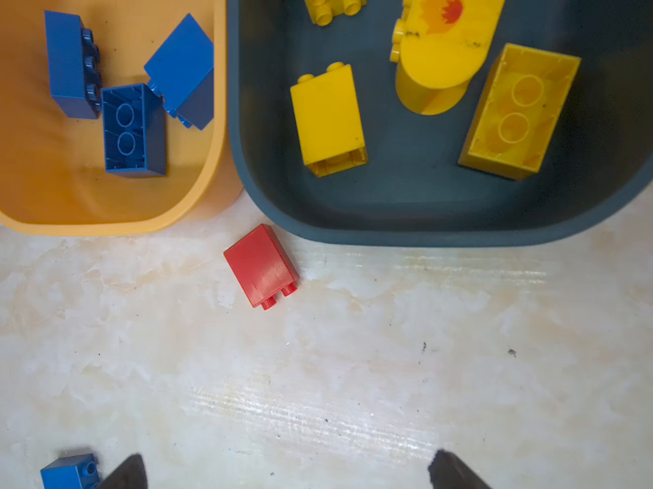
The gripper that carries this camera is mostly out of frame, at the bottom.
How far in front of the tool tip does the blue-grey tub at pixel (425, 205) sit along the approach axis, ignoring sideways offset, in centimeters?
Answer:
About 12.3 centimeters, forward only.
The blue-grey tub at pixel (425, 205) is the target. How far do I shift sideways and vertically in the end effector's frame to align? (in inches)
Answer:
The in-plane displacement from the gripper axis to the blue-grey tub at pixel (425, 205) amounts to 3.1 inches to the right and 1.6 inches up.
